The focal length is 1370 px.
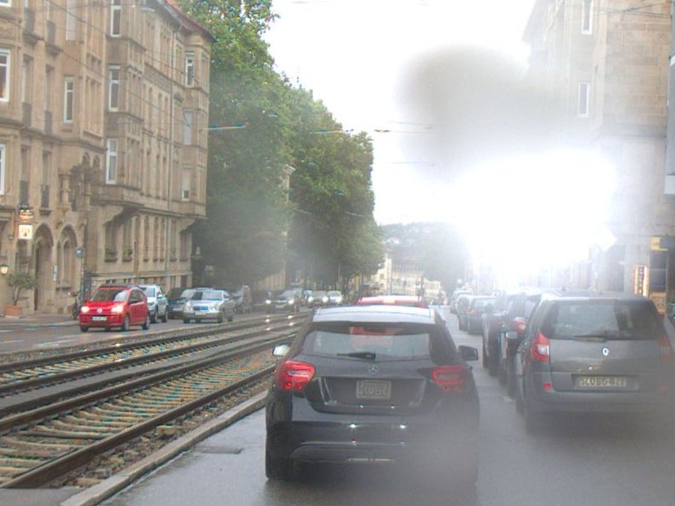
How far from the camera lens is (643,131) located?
51313 mm

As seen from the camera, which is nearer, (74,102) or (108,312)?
(108,312)

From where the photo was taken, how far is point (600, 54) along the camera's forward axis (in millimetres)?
53540

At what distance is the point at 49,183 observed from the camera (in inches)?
2359

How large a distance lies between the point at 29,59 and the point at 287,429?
48.3 metres

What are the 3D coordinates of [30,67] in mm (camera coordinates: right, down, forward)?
(-12663, -7276, 56983)

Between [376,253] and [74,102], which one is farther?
[74,102]

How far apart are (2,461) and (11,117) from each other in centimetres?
4147

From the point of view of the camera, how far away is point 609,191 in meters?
51.5

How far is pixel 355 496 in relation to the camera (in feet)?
34.6

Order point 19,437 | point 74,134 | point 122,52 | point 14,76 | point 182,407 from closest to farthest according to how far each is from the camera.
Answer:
1. point 19,437
2. point 182,407
3. point 14,76
4. point 74,134
5. point 122,52

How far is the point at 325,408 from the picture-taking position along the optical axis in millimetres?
10528

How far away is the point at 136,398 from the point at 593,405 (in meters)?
7.98

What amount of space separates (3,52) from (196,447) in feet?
139

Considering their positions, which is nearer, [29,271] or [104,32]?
[29,271]

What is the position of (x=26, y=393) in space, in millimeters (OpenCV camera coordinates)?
(-4735, 2045, 20900)

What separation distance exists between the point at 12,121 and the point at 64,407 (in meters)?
37.5

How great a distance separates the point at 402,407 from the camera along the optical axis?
1057 centimetres

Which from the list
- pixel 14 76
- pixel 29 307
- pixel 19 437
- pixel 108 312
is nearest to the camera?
pixel 19 437

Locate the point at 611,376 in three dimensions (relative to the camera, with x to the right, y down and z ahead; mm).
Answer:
(3065, 1317, 15245)

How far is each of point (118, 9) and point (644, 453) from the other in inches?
2346

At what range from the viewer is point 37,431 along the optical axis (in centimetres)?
1593

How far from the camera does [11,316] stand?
54196 millimetres
